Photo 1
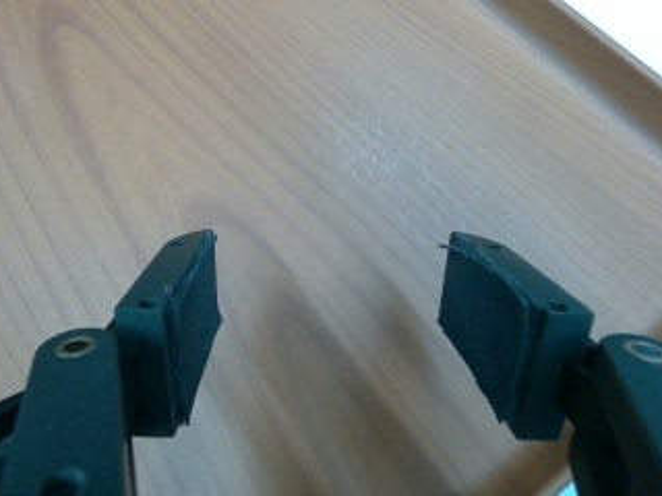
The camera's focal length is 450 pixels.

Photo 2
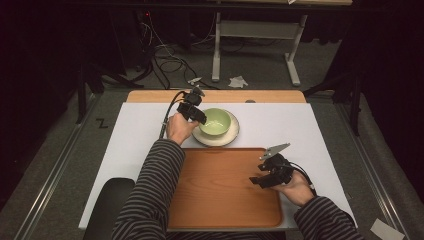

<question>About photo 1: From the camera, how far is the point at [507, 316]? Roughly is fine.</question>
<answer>8 cm</answer>
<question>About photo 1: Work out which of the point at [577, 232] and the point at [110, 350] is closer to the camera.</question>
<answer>the point at [110, 350]</answer>
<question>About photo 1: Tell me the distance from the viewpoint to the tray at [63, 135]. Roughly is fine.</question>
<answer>14 cm</answer>
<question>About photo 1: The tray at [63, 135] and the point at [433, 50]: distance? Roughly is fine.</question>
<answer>12 cm</answer>
